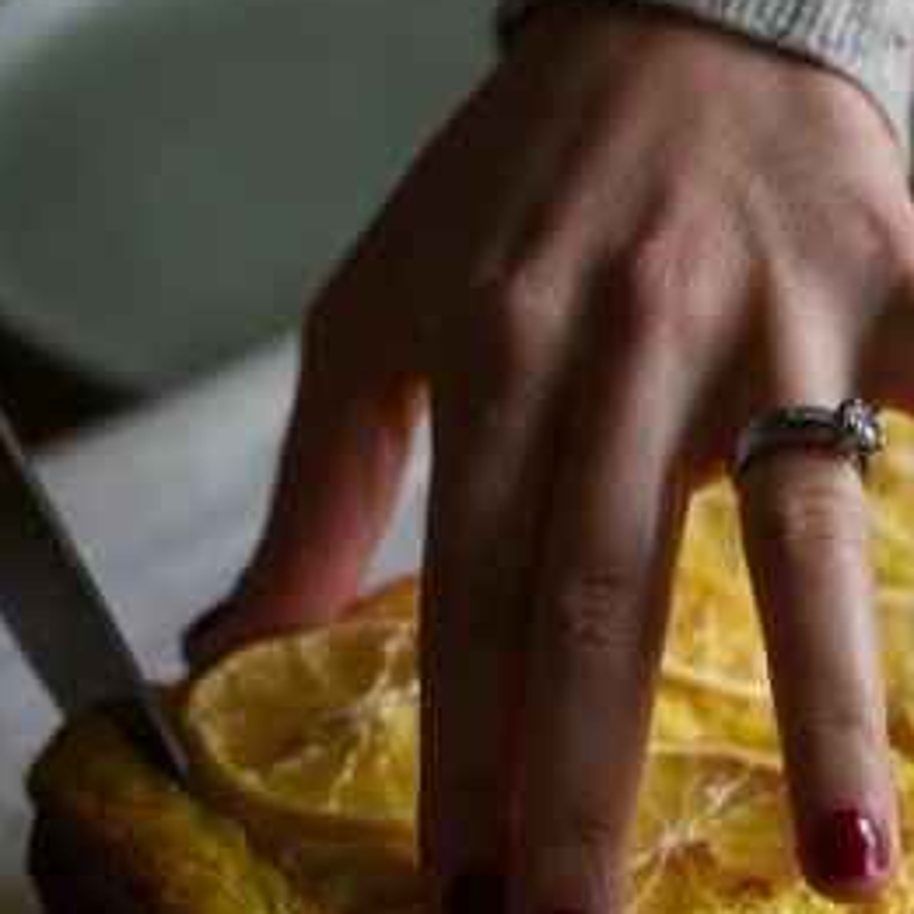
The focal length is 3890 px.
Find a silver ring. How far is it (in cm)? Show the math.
Pixel: (810, 435)
Edges: (733, 446), (880, 425)
Size in pixels = sqrt((880 - 733)^2 + (446 - 425)^2) = 148 px
Actual size: about 2.5 cm
Distance from the camera = focal length * actual size / size in pixels = 3890 * 2.5 / 148 = 65.7 cm
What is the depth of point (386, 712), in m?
0.72
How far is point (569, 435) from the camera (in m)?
0.67
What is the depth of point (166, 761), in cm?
71.4
